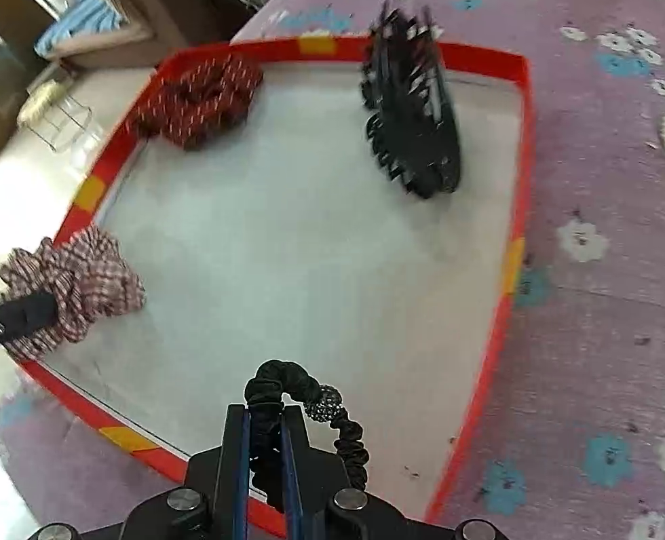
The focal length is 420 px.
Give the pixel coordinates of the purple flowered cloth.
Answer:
(638,384)

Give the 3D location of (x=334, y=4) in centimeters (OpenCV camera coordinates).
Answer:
(1.2, -23.7, 31.9)

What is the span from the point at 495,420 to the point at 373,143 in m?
0.15

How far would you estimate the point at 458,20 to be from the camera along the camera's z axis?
0.888 ft

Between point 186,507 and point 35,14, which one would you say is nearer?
point 186,507

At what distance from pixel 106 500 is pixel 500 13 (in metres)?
0.43

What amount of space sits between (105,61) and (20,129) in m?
1.10

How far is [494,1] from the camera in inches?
10.71

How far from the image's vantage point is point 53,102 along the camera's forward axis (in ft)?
5.84

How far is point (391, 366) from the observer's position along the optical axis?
0.573 feet

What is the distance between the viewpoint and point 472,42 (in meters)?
0.26

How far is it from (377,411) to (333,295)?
58mm

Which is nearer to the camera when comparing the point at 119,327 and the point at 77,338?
the point at 77,338

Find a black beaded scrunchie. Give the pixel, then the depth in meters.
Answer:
(319,404), 0.124 meters

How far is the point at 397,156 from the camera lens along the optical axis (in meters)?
0.19

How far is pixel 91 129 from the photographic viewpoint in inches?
75.62

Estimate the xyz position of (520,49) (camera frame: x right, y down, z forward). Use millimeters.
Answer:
(137, -154, 242)

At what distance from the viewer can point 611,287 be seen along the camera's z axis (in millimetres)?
165
